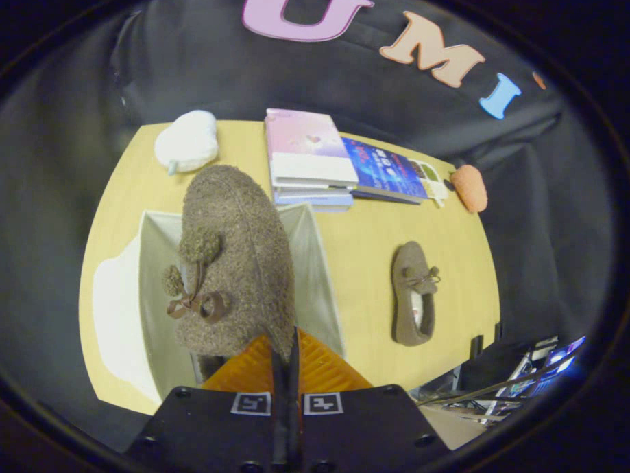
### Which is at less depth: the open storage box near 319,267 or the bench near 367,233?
open storage box

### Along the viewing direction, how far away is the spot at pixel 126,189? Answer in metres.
0.336

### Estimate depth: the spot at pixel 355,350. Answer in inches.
13.2

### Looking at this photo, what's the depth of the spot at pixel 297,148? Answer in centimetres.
38.6

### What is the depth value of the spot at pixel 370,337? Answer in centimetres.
35.5

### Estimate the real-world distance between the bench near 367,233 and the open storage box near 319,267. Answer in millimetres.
269

